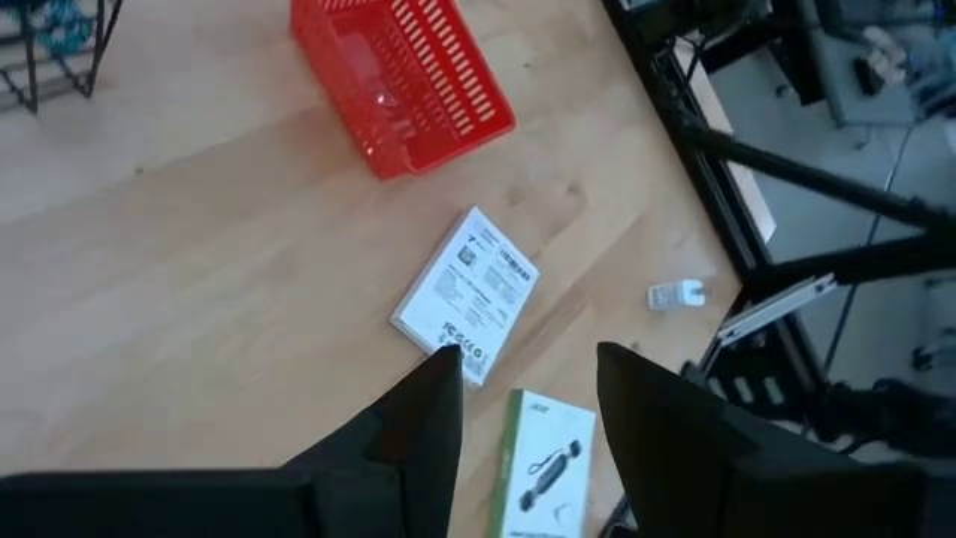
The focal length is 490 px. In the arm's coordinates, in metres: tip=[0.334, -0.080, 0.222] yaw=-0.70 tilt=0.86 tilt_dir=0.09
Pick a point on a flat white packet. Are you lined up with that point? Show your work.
Flat white packet: pixel (466, 293)
Where the gripper would land if it went straight down: (255, 372)
Gap right in the image ~ 0.139 m
Gap up in the image ~ 0.061 m
Image right, in the arm's axes = (cos(yaw), sin(yaw)) = (cos(-0.70), sin(-0.70)) = (0.765, -0.644)
Image up, in the arm's axes = (-sin(yaw), cos(yaw)) = (0.644, 0.765)
Move = gap right * image right + gap up * image up = 0.139 * (0.765, -0.644) + 0.061 * (0.644, 0.765) = (0.146, -0.043) m
Goal = tip + move = (0.334, -0.080) + (0.146, -0.043) = (0.480, -0.123) m
Distance to move = sqrt(0.146**2 + (-0.043)**2) = 0.152 m
Lined up (within 0.02 m)? 0.152 >= 0.02, so no
